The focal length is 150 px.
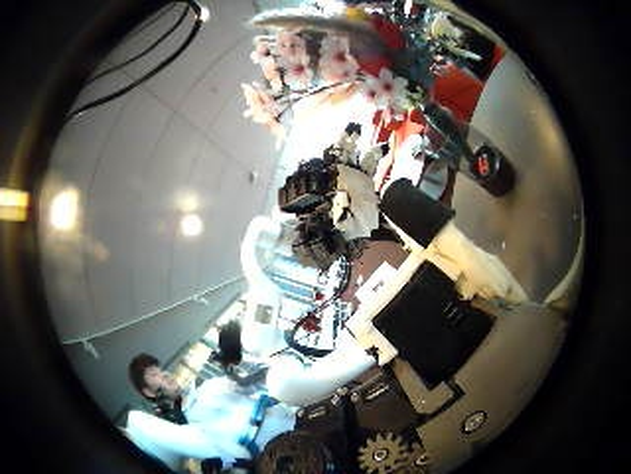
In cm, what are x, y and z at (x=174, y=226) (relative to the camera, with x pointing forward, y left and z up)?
(128.6, 152.5, 8.2)

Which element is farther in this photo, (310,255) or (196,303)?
(196,303)

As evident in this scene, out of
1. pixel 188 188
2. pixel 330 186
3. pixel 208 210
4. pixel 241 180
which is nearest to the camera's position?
pixel 330 186

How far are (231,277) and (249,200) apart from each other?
1.507 metres

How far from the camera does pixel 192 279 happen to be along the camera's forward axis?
5.418 ft

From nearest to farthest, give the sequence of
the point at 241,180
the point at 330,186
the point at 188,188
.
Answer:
the point at 330,186
the point at 188,188
the point at 241,180

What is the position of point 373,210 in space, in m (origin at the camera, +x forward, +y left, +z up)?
(0.233, -0.103, 0.038)

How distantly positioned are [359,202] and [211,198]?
2152mm

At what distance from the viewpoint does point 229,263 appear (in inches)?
96.96

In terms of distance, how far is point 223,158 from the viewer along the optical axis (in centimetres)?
177.1

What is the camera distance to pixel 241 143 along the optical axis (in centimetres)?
199.0

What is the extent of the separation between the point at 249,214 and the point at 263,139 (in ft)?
4.896

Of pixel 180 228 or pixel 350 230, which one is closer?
pixel 350 230

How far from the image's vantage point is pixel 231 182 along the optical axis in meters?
2.072

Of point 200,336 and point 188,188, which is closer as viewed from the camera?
point 188,188

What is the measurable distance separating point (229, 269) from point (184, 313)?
3.686 feet

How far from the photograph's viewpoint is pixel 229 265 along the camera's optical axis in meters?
2.476

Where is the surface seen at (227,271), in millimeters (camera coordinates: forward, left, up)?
(2439, 1508, -688)

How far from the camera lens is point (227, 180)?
78.11 inches

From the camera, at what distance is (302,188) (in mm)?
224

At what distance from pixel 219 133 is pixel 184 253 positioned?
1.618m

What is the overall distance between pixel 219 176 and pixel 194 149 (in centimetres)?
56.5

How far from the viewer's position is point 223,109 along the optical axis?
141.6cm
